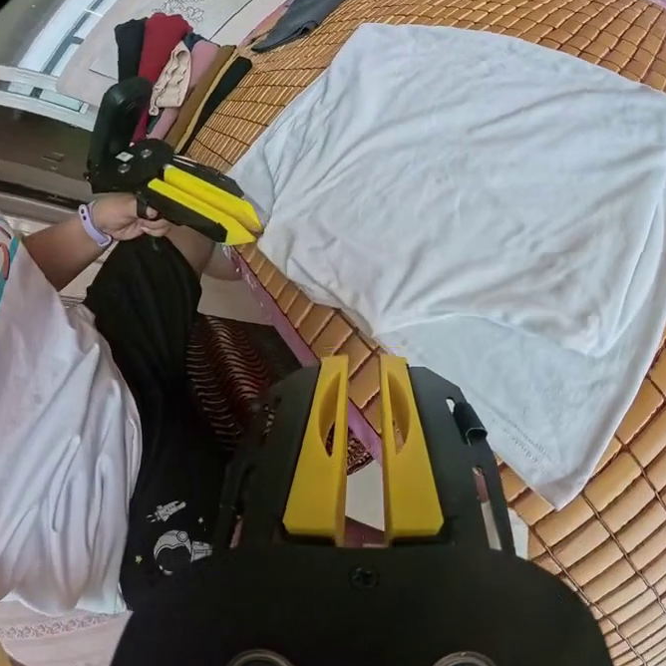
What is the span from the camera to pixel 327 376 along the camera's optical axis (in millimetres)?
102

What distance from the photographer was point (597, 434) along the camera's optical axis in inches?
3.95

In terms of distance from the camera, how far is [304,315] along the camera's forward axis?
0.761ft

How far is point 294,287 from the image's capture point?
0.795 feet

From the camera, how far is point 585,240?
11.7 centimetres

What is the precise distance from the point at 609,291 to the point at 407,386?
135mm

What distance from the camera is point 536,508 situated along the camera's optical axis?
0.367 ft

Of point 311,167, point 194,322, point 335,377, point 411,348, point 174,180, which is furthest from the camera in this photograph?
point 194,322

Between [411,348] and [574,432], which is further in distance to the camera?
[411,348]

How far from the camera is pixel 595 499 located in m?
0.093

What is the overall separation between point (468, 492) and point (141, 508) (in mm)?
242

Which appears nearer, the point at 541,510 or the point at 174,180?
the point at 541,510

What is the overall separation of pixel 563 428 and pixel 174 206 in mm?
317

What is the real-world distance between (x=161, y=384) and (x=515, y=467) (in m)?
0.350

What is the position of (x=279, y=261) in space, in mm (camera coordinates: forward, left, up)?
(251, 49, 65)

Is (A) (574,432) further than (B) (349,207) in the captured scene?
No

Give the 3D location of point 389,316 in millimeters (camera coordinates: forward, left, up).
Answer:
(185, -37, 11)

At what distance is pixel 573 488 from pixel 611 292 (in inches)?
4.46

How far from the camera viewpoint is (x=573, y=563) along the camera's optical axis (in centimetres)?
8.8

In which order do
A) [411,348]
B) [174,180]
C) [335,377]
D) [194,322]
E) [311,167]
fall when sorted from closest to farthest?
[335,377]
[411,348]
[174,180]
[311,167]
[194,322]

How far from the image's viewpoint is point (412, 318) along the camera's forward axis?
17.5 cm

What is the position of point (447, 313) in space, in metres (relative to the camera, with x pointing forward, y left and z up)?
(0.162, -0.069, 0.013)

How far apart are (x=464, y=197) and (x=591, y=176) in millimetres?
91
